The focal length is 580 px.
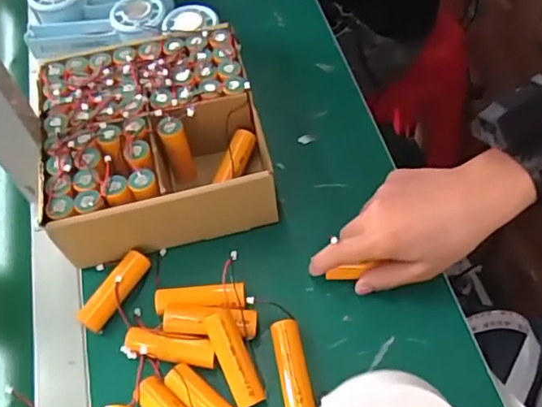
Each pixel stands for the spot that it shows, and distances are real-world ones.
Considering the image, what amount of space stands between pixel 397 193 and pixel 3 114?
309mm

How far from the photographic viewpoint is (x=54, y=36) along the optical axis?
0.620m

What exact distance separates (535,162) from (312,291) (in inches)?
7.83

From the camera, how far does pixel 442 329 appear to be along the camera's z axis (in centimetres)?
45.2

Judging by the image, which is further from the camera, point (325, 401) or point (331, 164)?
point (331, 164)

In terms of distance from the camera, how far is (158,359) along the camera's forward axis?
1.420 ft

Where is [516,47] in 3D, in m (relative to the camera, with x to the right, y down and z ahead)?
(0.393, -0.250, 0.915)

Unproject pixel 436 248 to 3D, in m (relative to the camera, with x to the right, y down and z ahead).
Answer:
(0.122, 0.033, 0.420)

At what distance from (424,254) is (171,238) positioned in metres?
0.212

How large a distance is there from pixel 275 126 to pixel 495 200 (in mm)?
239

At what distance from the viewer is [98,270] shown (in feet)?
1.646

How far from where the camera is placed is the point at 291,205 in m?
0.526

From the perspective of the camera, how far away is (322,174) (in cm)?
54.3

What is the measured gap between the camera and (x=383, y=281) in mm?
451

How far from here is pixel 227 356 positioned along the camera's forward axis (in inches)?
16.64

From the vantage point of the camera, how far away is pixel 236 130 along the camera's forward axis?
21.11 inches

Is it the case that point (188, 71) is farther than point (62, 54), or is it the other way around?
point (62, 54)

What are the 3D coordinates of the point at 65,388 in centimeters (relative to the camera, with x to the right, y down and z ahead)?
(-16.0, 14.4, 45.3)

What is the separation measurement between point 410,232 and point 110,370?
0.840 feet

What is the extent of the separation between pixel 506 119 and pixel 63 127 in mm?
354

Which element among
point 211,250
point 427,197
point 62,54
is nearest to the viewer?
point 427,197

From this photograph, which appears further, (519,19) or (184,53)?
(519,19)

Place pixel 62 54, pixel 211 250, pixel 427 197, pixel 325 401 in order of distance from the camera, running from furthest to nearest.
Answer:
pixel 62 54
pixel 211 250
pixel 427 197
pixel 325 401
